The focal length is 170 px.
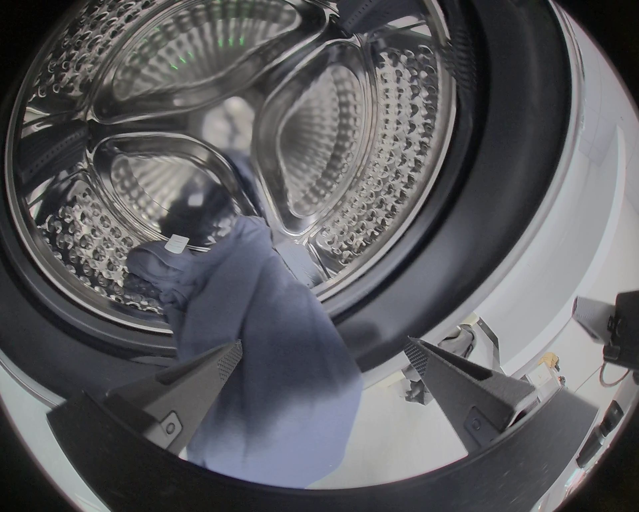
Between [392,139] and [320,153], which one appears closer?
[392,139]

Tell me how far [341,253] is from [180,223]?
292mm

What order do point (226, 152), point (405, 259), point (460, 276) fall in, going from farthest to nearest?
1. point (226, 152)
2. point (405, 259)
3. point (460, 276)

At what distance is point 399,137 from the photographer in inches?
9.03

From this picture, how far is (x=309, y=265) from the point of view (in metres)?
0.300

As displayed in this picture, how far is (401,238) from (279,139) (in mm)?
234

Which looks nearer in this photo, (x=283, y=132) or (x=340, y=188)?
(x=283, y=132)

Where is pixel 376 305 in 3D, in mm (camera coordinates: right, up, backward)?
(45, -39, -128)

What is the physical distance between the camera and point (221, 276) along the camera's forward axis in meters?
0.149

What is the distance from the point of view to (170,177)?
20.8cm

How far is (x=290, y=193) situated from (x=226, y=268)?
0.668 feet

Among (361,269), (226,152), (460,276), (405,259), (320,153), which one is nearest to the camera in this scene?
(460,276)

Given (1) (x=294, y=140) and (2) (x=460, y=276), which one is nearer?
(2) (x=460, y=276)

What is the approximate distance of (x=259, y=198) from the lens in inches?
11.33

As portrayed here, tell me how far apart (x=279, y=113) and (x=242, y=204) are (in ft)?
0.533

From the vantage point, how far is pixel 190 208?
0.248 metres

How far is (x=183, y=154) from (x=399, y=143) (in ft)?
1.114

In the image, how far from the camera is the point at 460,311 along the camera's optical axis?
0.284ft

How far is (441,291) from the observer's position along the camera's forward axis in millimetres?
99

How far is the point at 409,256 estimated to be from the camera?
120 mm

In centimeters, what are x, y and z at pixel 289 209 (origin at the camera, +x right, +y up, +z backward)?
(-5.8, 9.0, -33.3)

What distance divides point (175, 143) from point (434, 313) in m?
0.364

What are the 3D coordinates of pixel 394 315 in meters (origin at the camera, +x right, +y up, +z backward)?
(0.055, -0.044, -0.116)
